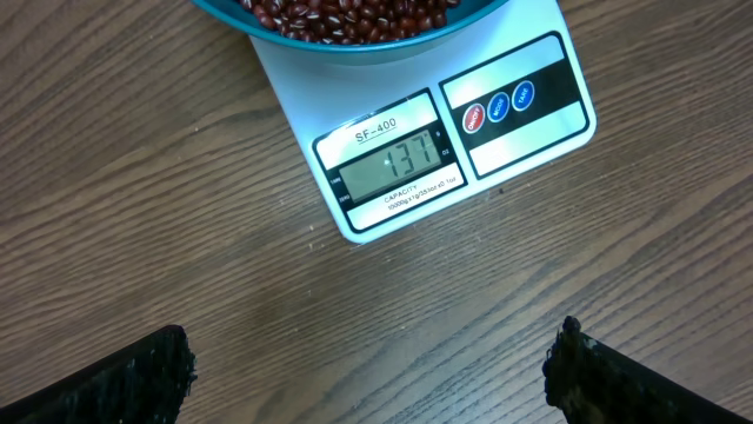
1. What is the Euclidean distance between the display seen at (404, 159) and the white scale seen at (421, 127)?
about 1.9 cm
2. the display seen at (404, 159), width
about 1.9 cm
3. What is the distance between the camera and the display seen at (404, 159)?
about 20.5 cm
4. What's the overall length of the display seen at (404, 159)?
about 5.2 cm
